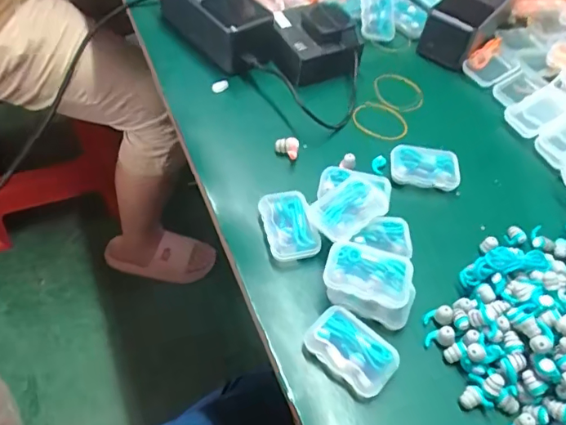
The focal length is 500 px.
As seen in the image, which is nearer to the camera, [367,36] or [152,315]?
[367,36]

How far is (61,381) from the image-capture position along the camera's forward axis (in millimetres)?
1017

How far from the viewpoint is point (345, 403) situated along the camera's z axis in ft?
1.002

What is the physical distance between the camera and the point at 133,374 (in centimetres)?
103.2

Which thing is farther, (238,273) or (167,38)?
(167,38)

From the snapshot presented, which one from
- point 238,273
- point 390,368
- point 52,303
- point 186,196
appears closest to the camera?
point 390,368

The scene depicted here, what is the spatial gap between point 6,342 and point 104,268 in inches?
9.44

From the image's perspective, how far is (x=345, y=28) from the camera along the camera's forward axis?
1.513 feet

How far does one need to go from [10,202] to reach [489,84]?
0.993 meters

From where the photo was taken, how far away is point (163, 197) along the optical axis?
3.248ft

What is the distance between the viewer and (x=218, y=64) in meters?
0.472

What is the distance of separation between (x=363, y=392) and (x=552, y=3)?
1.643 feet

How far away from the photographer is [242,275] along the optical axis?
346mm

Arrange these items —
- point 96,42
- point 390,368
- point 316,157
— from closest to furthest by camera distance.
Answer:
point 390,368, point 316,157, point 96,42

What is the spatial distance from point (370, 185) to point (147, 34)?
308 millimetres

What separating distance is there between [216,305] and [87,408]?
32.0cm

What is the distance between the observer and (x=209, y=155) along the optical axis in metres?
0.413

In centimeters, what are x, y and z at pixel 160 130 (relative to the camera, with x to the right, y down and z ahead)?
(-20.4, -13.7, 83.9)

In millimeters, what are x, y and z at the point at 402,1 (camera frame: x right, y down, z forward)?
(128, -226, 539)

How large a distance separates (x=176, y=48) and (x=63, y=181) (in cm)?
70.1

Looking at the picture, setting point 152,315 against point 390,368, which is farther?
point 152,315

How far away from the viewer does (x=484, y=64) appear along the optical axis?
0.512 m

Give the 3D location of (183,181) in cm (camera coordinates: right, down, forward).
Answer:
(-18.5, -5.7, 93.7)
